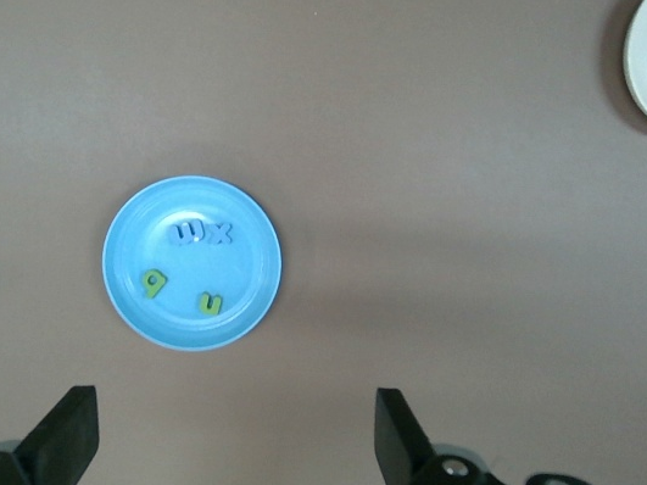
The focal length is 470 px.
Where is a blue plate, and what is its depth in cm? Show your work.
Pixel: (193, 250)
Edges: (129, 200), (254, 325)
Apparent size = sqrt((254 - 129)**2 + (325 - 200)**2) = 177 px
Real size ~ 19.8 cm
Depth = focal length * real size / apparent size = 470 * 19.8 / 177 = 52.6 cm
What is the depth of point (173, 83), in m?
0.526
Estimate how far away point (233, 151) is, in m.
0.540
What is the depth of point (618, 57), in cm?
54.8
